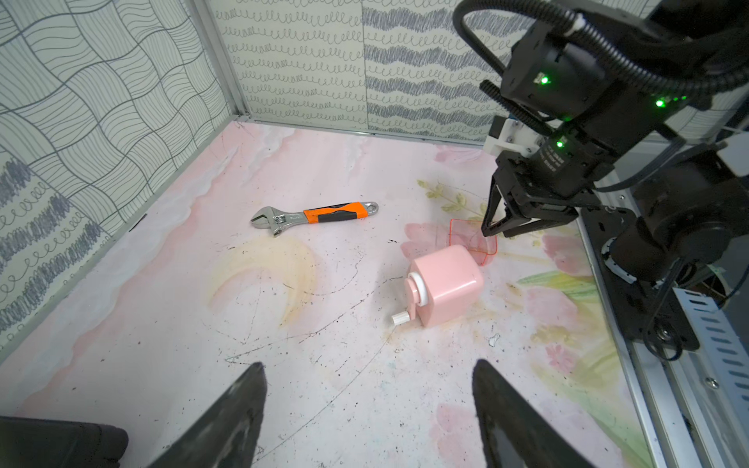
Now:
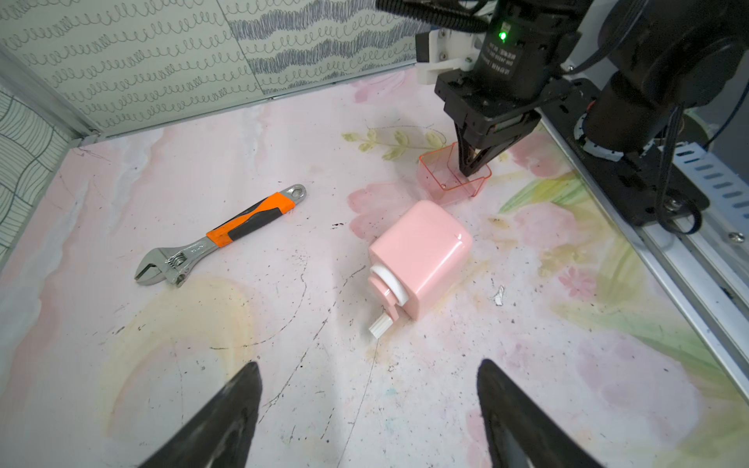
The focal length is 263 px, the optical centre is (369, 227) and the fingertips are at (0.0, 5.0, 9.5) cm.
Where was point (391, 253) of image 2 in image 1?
[426, 266]
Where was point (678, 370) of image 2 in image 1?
[616, 454]
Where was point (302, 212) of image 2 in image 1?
[370, 222]
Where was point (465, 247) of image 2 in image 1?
[478, 285]
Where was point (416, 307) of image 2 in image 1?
[429, 313]
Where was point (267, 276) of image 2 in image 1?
[332, 254]
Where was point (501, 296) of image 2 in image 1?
[495, 340]
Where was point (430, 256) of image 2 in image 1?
[451, 280]
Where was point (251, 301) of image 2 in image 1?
[318, 266]
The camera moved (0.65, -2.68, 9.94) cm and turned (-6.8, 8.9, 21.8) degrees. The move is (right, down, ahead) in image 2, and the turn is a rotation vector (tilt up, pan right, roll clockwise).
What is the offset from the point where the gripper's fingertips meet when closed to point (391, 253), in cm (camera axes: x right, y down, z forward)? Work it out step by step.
In image 1: (426, 266)
Lens distortion: small
With the camera's turn undone = (426, 266) rotated by (6.8, -8.9, -21.8) degrees = (389, 219)
Disparity in y = 219 - 253 = -34 px
Pixels from centre = 219 - 227 = -8 px
Depth = (focal length × move down - pixels from centre × move ahead) / disparity = (263 × (-2.68) - (-8) × 9.94) / (-34) = (-704.84 - (-79.52)) / (-34) = -625.32 / (-34) = 18.4 cm
Right of the camera = (x - centre x) × depth / focal length = (391 - 369) × 18.4 / 263 = 1.5 cm
Down from the camera = (y - centre y) × depth / focal length = (253 - 227) × 18.4 / 263 = 1.8 cm
From the fingertips = (right, down, depth) - fingertips = (1.5, 1.8, 18.4) - (0.0, 5.0, 9.5) = (1.5, -3.2, 8.9) cm
Would closing now pinch that exact spot? no
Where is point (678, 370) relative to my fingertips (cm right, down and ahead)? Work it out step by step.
In image 1: (616, 454)
Lens distortion: small
With the camera's turn undone = (616, 454) rotated by (6.8, -8.9, -21.8) degrees = (583, 303)
Disparity in x = 583 - 678 = -95 px
Pixels from centre = 583 - 369 = 214 px
Depth = (focal length × move right - pixels from centre × move ahead) / disparity = (263 × 0.65 - 214 × 9.94) / (-95) = (170.95 - 2127.16) / (-95) = -1956.21 / (-95) = 20.6 cm
Right of the camera ≈ 24.3 cm
Down from the camera ≈ 10.6 cm
From the fingertips = (right, down, depth) - fingertips = (24.3, 10.6, 20.6) - (0.0, 5.0, 9.5) = (24.3, 5.6, 11.1) cm
Would closing now pinch that exact spot? no
